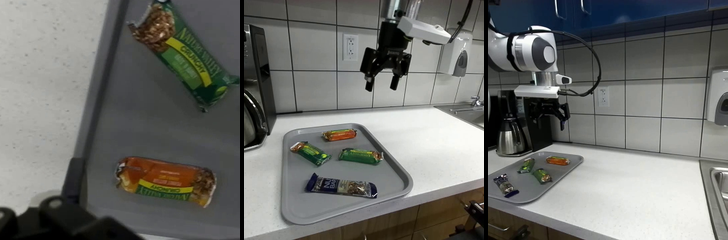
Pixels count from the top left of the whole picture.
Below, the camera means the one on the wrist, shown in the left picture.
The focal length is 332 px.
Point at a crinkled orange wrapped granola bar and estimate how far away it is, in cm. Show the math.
Pixel: (165, 180)
Opposite edges: (116, 170), (214, 189)
Size in pixels = sqrt((214 - 116)**2 + (189 - 170)**2) = 100 px
Physical size ~ 12.4 cm
Depth = focal length * physical size / size in pixels = 332 * 12.4 / 100 = 41.2 cm
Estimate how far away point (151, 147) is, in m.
0.397
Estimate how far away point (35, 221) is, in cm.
11.4
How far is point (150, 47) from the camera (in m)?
0.318
